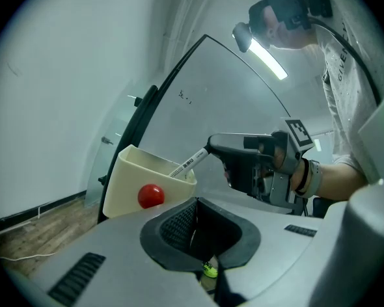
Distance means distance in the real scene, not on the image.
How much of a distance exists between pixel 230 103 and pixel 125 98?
2.055 m

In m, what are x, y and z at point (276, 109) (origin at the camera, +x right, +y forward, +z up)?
(0.627, 0.552, 0.322)

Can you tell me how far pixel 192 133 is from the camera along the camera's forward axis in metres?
0.268

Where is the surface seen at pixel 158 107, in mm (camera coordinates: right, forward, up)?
(-89, 237, 120)

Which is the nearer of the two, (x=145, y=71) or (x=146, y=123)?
(x=146, y=123)

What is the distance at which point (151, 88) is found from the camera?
8.82 inches

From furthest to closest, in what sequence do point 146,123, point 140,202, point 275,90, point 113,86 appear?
point 113,86
point 275,90
point 146,123
point 140,202

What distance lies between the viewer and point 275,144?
0.117 metres

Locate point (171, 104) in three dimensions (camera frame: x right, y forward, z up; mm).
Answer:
(-57, 252, 136)

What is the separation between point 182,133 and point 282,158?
22.3 centimetres

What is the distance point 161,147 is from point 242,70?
0.642 meters

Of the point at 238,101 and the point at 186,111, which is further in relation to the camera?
the point at 238,101

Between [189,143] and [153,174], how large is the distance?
157 millimetres

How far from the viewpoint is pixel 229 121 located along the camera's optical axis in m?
0.328

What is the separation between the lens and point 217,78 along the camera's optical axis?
337mm

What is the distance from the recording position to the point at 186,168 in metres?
0.153

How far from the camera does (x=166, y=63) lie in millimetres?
1969

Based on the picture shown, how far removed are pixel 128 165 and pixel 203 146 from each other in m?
0.204

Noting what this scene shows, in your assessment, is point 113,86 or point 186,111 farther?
point 113,86

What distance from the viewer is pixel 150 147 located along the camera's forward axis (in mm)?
223

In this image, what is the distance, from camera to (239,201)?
0.312 meters

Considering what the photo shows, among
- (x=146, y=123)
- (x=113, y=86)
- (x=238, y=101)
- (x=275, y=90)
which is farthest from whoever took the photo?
(x=113, y=86)

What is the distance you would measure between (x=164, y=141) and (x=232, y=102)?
0.317 m
